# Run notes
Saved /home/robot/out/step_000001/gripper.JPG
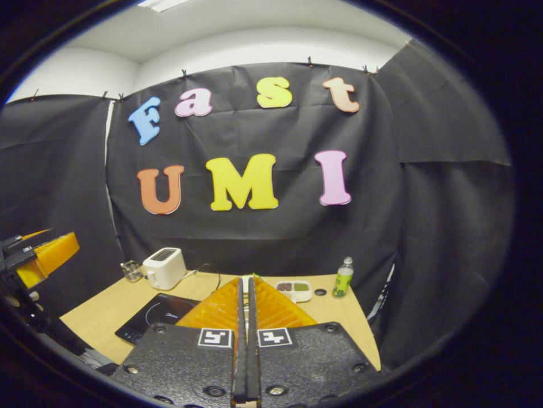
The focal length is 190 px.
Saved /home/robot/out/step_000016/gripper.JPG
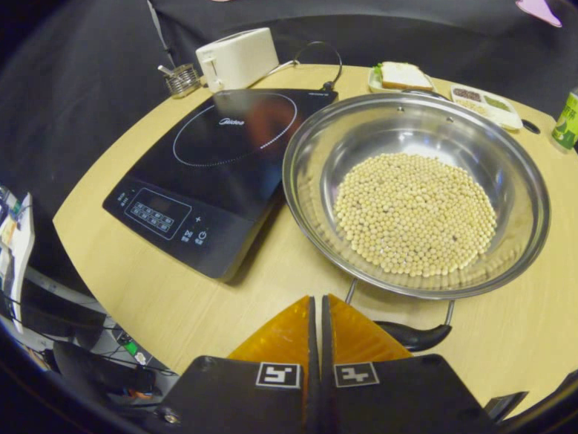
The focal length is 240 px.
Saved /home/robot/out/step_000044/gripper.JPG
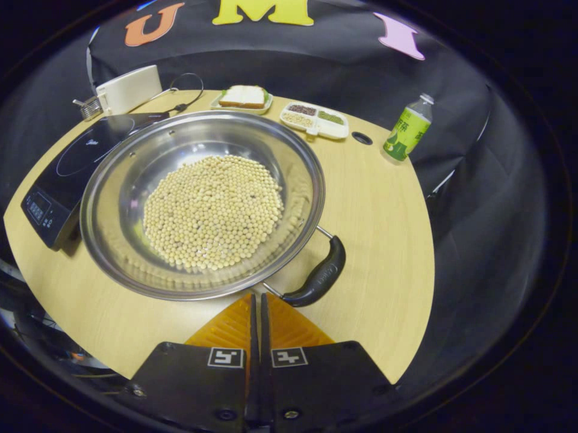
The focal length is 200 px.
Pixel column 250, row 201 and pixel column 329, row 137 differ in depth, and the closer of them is pixel column 250, row 201.
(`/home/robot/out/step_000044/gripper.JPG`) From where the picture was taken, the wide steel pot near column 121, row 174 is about 177 mm away.
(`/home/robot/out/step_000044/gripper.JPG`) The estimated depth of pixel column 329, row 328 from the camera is 187 mm.
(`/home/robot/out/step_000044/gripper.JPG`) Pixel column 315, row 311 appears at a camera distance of 196 mm.
